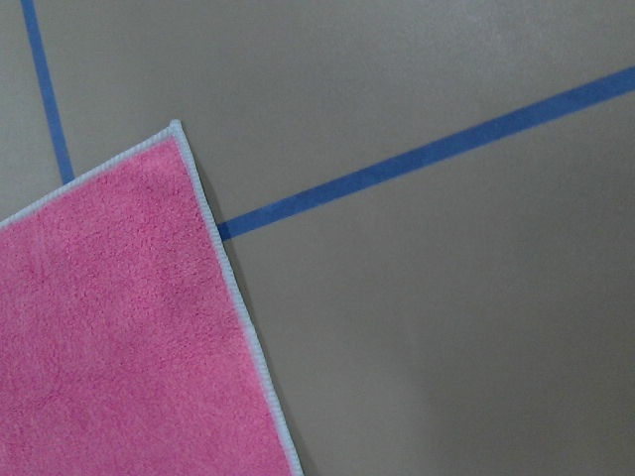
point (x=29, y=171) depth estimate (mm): 302
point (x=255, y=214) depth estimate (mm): 247
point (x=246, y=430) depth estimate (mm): 239
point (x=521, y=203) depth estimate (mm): 205
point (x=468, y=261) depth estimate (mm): 211
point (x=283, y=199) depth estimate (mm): 242
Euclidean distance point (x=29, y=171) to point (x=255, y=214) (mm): 170
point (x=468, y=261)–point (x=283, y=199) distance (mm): 98
